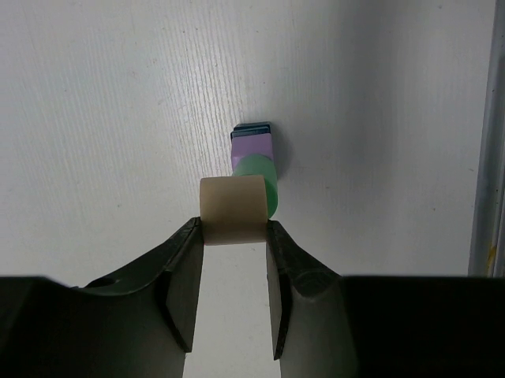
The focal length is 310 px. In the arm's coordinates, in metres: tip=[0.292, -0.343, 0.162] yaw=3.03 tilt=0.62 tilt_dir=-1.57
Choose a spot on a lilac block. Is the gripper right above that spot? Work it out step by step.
Lilac block: at (249, 145)
Where the gripper would land: (235, 226)
Offset right in the image: about 0.000 m
Offset up in the image: about 0.028 m
Image right, in the arm's axes = (cos(yaw), sin(yaw)) = (cos(3.03), sin(3.03)) = (-0.994, 0.111)
Image up, in the arm's axes = (-sin(yaw), cos(yaw)) = (-0.111, -0.994)
Move = offset right * image right + offset up * image up = 0.000 * (-0.994, 0.111) + 0.028 * (-0.111, -0.994) = (-0.003, -0.028) m
New position = tip + move = (0.292, -0.343) + (-0.003, -0.028) = (0.289, -0.371) m
Length of the move = sqrt((-0.003)^2 + (-0.028)^2) = 0.028 m
Lined up (within 0.02 m)? 0.028 >= 0.02, so no
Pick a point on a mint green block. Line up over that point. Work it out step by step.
Mint green block: at (253, 164)
Where the gripper would land: (235, 226)
Offset right in the image: about 0.005 m
Offset up in the image: about 0.019 m
Image right, in the arm's axes = (cos(yaw), sin(yaw)) = (cos(3.03), sin(3.03)) = (-0.994, 0.111)
Image up, in the arm's axes = (-sin(yaw), cos(yaw)) = (-0.111, -0.994)
Move = offset right * image right + offset up * image up = 0.005 * (-0.994, 0.111) + 0.019 * (-0.111, -0.994) = (-0.007, -0.018) m
New position = tip + move = (0.292, -0.343) + (-0.007, -0.018) = (0.285, -0.361) m
Length of the move = sqrt((-0.007)^2 + (-0.018)^2) = 0.019 m
Lined up before the move (within 0.02 m)? 0.019 < 0.02, so yes
